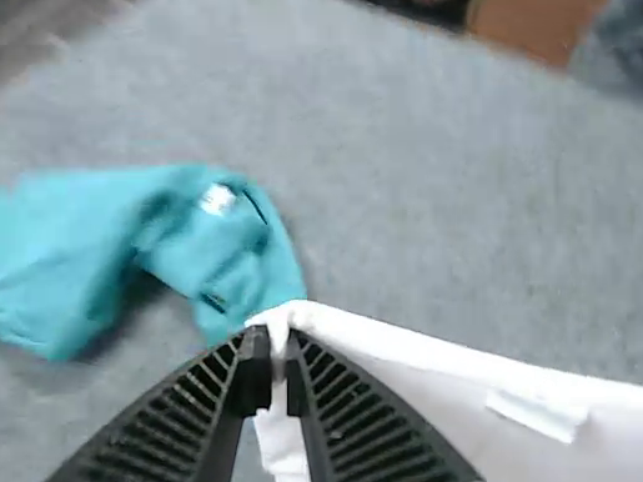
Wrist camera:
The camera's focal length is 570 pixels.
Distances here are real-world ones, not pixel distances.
pixel column 103, row 370 ↔ pixel column 251, row 43 distance:
279mm.
point-to-point distance pixel column 220, row 393–pixel column 377, row 122:
335mm.
d(pixel column 264, row 125, pixel column 93, row 301):
180mm.
front-most of pixel column 220, row 393, pixel column 377, row 122:
Pixel column 220, row 393.
nearest to cam (pixel column 103, row 370|pixel column 264, row 125):
Pixel column 103, row 370.
camera depth of pixel column 93, row 301:
307mm.
less depth (pixel column 251, row 43 vs pixel column 1, row 335):
Pixel column 1, row 335.
